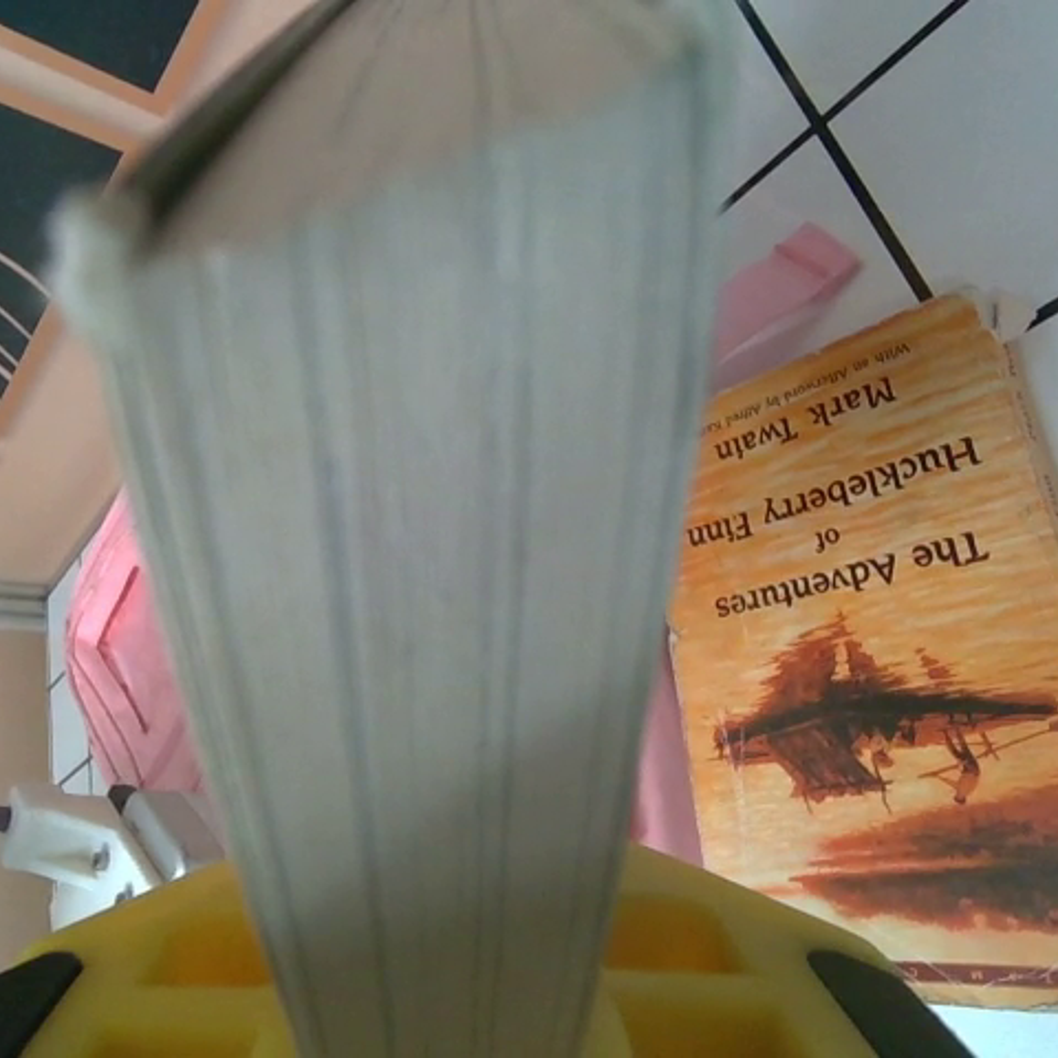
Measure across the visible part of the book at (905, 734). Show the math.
True size ≈ 17.5 cm
Endpoints: (844, 342), (948, 1002)
Apparent size = √((948 - 844)² + (1002 - 342)²) = 668 px
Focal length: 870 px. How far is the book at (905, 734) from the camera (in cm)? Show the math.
Depth = focal length · true size / apparent size = 870 · 17.5 / 668 = 22.8 cm
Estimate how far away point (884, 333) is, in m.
0.245
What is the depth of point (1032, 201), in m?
0.235
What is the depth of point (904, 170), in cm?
26.3
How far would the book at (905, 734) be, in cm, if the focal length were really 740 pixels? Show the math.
Depth = focal length · true size / apparent size = 740 · 17.5 / 668 = 19.4 cm
